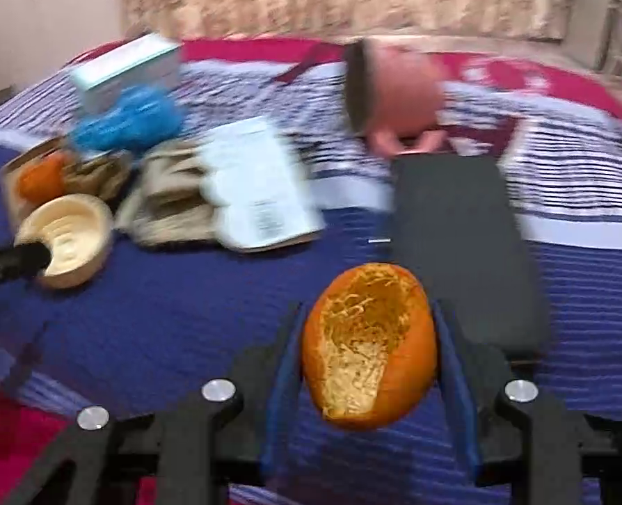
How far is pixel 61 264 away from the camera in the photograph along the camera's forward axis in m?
0.22

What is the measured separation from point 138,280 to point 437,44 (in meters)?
2.41

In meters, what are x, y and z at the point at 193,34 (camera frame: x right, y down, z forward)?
(-0.694, -1.188, 2.123)

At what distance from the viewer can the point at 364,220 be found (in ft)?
0.82

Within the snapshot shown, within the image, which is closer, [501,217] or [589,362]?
[589,362]

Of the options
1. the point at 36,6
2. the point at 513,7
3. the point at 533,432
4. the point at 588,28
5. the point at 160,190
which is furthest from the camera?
the point at 513,7

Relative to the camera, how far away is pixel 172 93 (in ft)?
1.29

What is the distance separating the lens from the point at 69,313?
0.21 metres

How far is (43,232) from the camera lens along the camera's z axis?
0.23m

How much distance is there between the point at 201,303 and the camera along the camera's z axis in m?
0.21

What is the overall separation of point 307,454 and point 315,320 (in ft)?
0.24

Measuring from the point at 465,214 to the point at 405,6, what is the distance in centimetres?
246.3

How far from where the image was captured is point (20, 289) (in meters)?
0.22

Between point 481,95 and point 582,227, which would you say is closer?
point 582,227

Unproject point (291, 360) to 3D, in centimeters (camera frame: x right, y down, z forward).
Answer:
(-0.5, 2.5, 9.5)

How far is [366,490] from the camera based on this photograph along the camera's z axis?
140mm

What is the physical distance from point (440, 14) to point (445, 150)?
2.45 meters

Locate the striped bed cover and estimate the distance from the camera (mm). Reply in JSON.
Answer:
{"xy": [200, 327], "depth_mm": 201}
